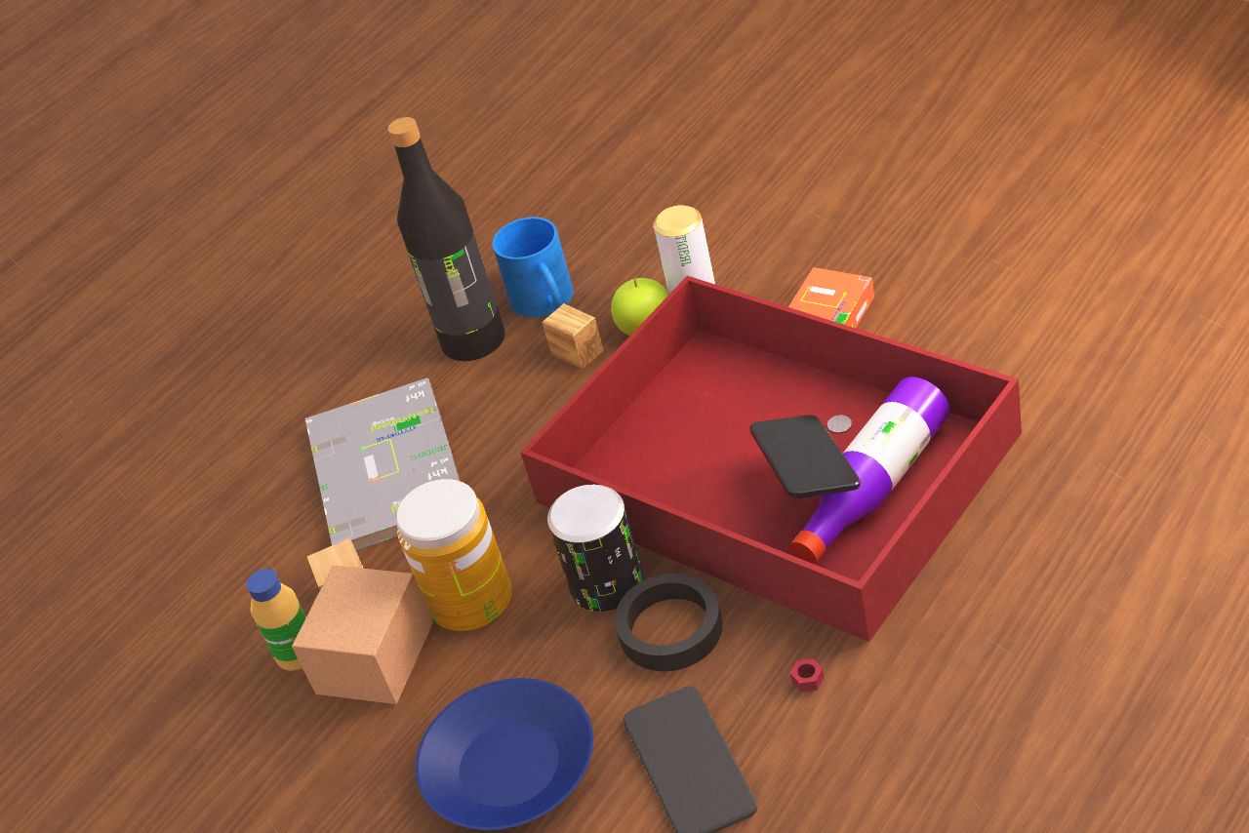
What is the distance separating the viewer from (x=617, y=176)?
2.264 metres

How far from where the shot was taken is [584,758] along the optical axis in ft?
5.256

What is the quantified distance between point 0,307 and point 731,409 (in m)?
1.009

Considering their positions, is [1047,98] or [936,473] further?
[1047,98]

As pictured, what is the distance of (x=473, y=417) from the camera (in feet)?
6.524

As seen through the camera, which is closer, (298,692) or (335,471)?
(298,692)

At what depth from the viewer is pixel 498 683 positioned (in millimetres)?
1681

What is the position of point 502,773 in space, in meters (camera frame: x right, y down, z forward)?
(-0.111, 0.323, 1.628)

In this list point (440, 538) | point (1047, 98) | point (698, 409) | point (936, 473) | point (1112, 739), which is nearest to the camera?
point (1112, 739)

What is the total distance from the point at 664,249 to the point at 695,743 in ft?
1.944

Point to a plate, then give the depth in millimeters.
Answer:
[503,754], 1644 millimeters

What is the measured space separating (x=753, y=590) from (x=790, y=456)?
13.4 centimetres

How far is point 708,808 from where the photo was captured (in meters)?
1.555

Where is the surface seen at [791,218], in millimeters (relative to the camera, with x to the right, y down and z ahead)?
(198, -234, 2134)

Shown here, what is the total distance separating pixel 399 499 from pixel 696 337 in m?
0.380

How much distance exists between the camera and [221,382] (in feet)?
6.950

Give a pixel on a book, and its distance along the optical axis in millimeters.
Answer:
[378,459], 1944 millimeters

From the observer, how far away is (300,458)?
1.995 m

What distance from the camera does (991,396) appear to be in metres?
1.793
